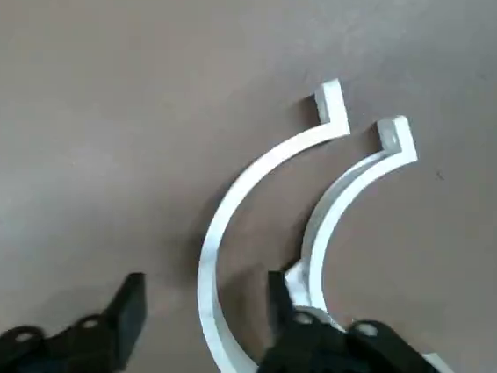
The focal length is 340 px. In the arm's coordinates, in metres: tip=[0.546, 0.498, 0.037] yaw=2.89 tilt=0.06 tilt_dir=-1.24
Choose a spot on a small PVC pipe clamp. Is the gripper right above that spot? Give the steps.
Small PVC pipe clamp: at (340, 203)
Spot straight below the gripper: (210, 272)
Offset right in the picture: about 0.064 m
Offset up in the picture: about 0.034 m
Picture right, in the arm's axes = (cos(yaw), sin(yaw)) = (cos(2.89), sin(2.89)) = (-0.969, 0.249)
Picture up, in the arm's axes = (-sin(yaw), cos(yaw)) = (-0.249, -0.969)
Move = offset right * picture right + offset up * picture up = 0.064 * (-0.969, 0.249) + 0.034 * (-0.249, -0.969) = (-0.070, -0.017) m
Goal = tip + move = (0.546, 0.498) + (-0.070, -0.017) = (0.476, 0.481) m
Distance to move = sqrt((-0.070)^2 + (-0.017)^2) = 0.072 m
Lined up (within 0.02 m)? 0.072 >= 0.02, so no
